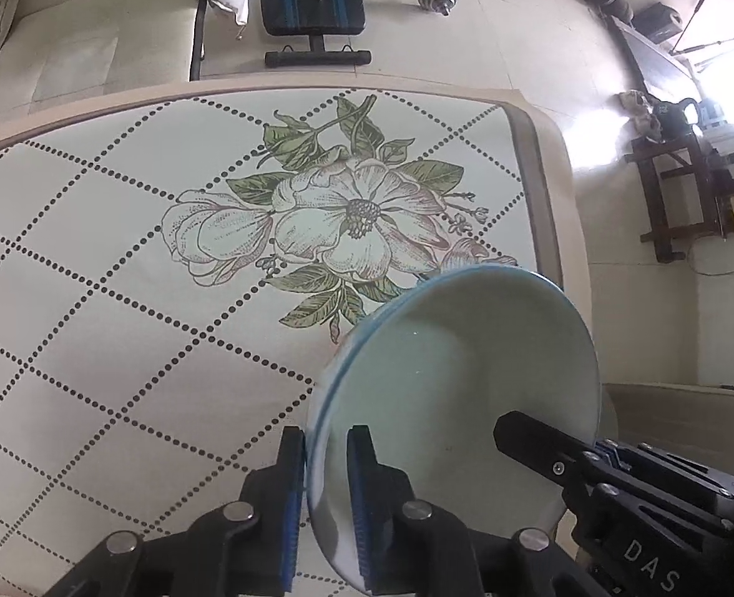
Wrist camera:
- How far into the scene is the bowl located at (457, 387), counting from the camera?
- Close to 6.4 inches.
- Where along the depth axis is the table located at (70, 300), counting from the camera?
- Looks like 5.8 inches.
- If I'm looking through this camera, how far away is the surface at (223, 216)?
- That's 6.8 inches.
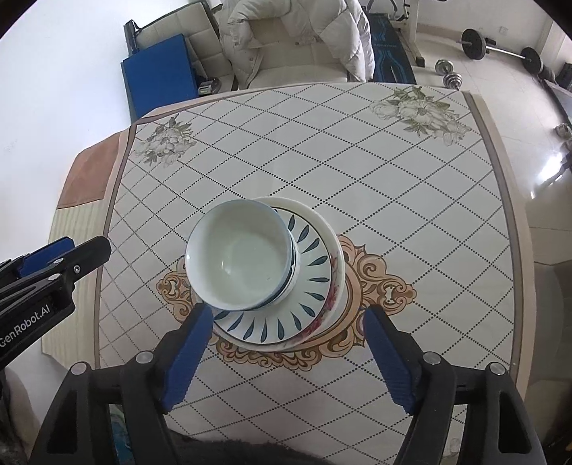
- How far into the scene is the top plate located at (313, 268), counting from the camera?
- Close to 12.0 inches.
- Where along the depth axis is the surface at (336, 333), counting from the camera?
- Looks like 11.7 inches.
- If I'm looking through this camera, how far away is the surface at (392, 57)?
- That's 42.8 inches.
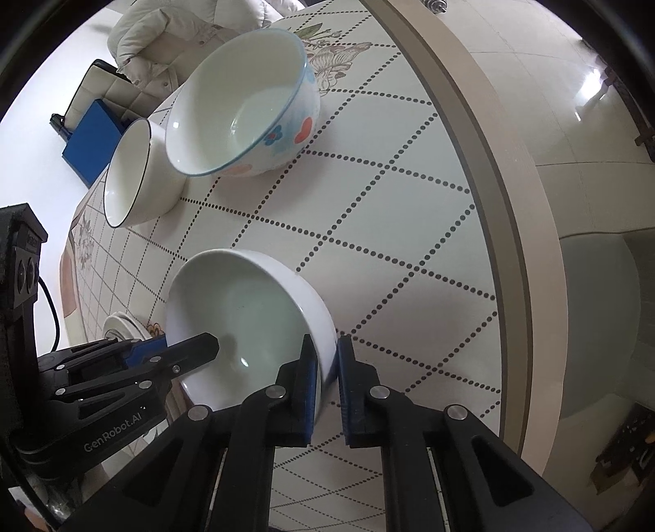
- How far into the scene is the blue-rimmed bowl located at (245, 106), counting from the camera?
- Close to 6.9 inches.
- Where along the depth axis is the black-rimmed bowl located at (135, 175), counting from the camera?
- Looks like 8.3 inches.
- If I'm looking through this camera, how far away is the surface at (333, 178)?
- That's 6.1 inches.
